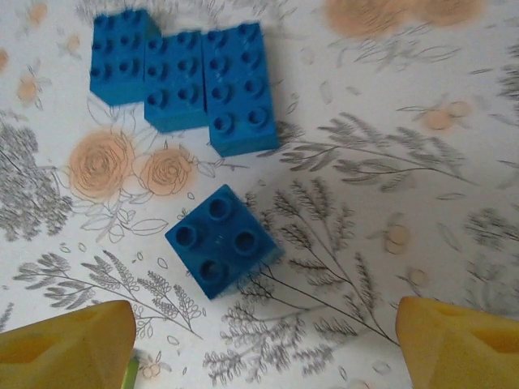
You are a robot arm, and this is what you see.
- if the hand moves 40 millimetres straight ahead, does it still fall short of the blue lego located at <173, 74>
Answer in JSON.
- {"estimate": true}
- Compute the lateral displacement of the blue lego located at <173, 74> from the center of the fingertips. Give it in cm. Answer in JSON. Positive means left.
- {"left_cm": 4.5}
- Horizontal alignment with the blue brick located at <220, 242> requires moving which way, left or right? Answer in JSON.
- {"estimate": "left"}
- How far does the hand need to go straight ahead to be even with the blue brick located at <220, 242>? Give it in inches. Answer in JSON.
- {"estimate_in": 1.2}
